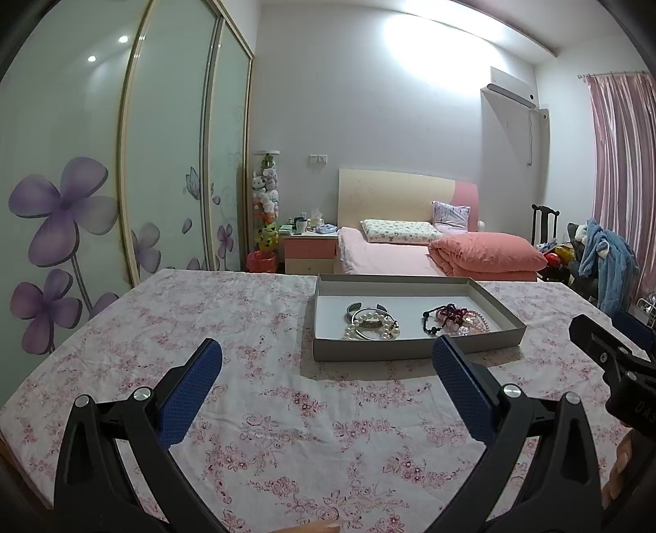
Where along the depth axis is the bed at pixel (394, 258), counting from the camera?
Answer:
The bed at pixel (394, 258) sits about 1645 mm away.
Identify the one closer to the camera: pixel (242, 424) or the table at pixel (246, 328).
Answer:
I'd say pixel (242, 424).
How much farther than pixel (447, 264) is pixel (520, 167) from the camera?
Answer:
750 mm farther.
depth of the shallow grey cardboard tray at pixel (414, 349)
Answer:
Around 292 mm.
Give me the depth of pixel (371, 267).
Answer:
Around 1495 mm.
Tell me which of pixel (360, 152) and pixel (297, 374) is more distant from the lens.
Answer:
I'd go with pixel (360, 152).
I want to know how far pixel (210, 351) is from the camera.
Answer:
I'd say 94 mm.
